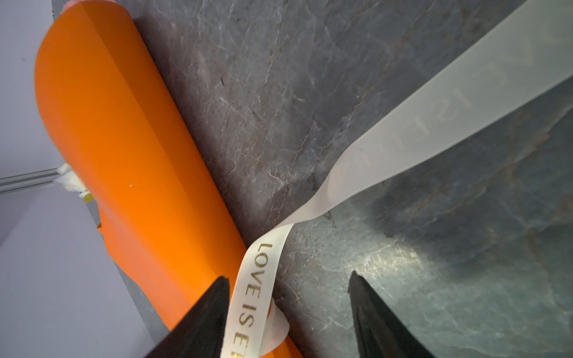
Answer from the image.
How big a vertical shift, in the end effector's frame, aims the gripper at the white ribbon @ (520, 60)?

The white ribbon @ (520, 60) is 8.9 cm up.

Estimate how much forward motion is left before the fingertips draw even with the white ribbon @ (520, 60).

Something like 1.4 cm.

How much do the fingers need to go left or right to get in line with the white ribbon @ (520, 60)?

Around 7.9 cm to the right.

